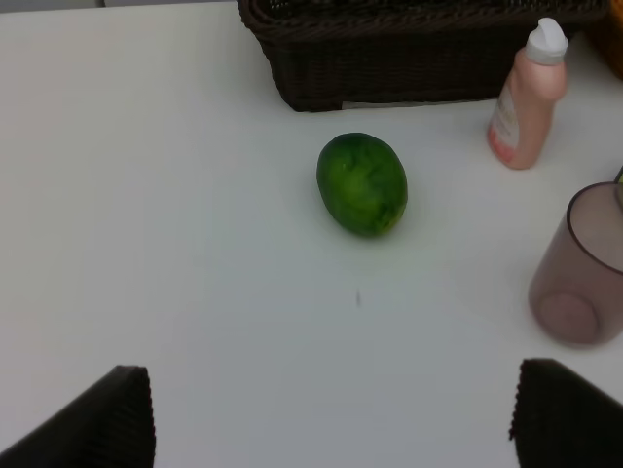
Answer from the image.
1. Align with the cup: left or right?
right
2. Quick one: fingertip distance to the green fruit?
about 306 mm
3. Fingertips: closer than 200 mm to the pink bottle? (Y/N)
N
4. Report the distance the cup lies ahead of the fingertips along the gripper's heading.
about 199 mm
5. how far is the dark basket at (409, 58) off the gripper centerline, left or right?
right 75 mm
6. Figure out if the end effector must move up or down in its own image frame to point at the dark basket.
up
